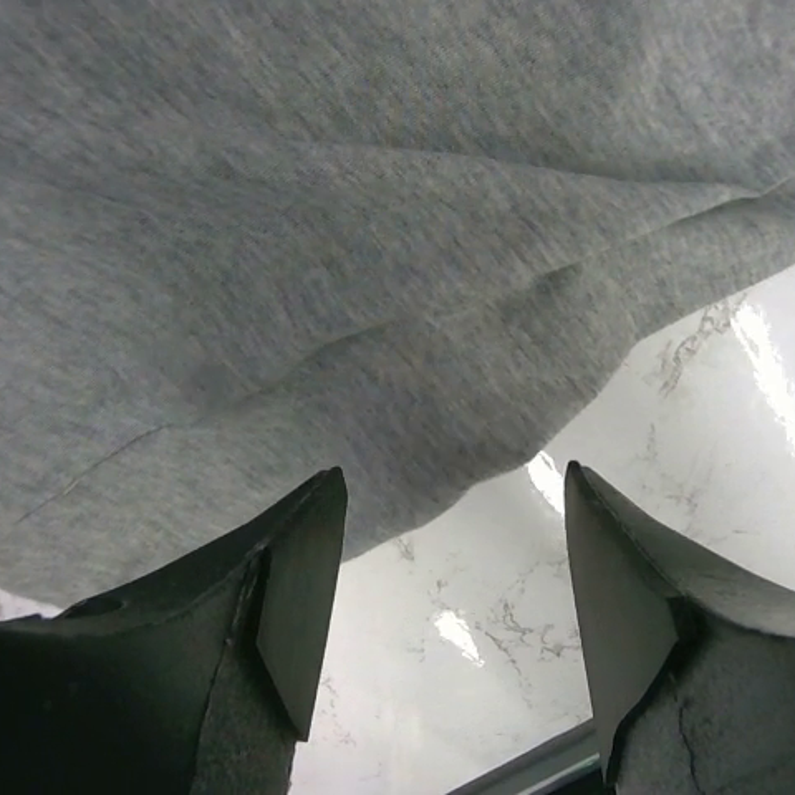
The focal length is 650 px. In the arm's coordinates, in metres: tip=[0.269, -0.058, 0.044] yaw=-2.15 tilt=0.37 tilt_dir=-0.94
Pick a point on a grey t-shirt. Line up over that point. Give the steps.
Grey t-shirt: pixel (335, 249)
Going straight down, the gripper lands at: (435, 404)
Offset right in the image ~ -0.022 m
Offset up in the image ~ 0.045 m
Image right, in the arm's axes = (cos(yaw), sin(yaw)) = (cos(-2.15), sin(-2.15)) = (-0.547, -0.837)
Image up, in the arm's axes = (-sin(yaw), cos(yaw)) = (0.837, -0.547)
Move = offset right * image right + offset up * image up = -0.022 * (-0.547, -0.837) + 0.045 * (0.837, -0.547) = (0.050, -0.006) m
New position = tip + move = (0.269, -0.058) + (0.050, -0.006) = (0.319, -0.064) m
Length of the move = sqrt(0.050**2 + (-0.006)**2) = 0.050 m
Lined up already (within 0.02 m)? 0.050 >= 0.02, so no
